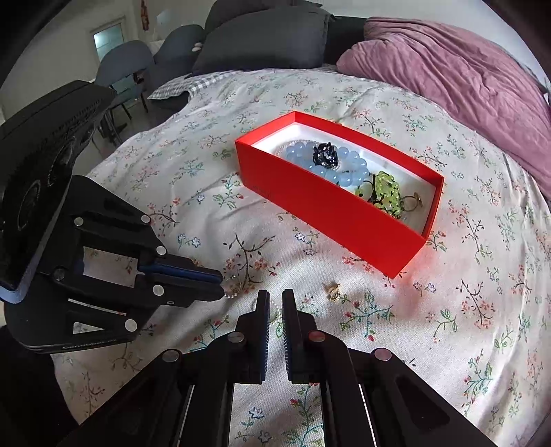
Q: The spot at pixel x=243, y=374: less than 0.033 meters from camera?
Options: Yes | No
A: No
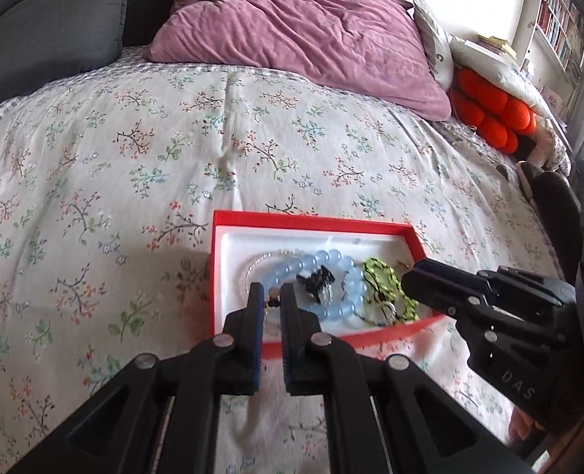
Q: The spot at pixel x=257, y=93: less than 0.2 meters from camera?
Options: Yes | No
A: No
